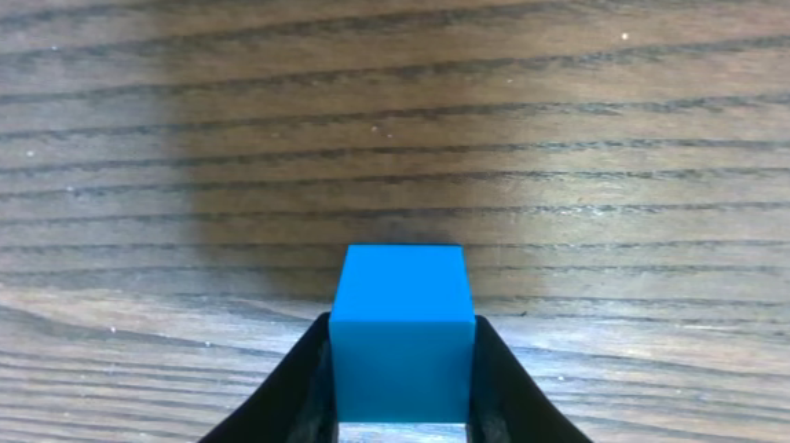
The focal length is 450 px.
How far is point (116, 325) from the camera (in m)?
0.115
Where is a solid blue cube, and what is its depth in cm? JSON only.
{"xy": [401, 317], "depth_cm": 8.0}
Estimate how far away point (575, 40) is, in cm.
8.6
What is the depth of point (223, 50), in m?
0.090
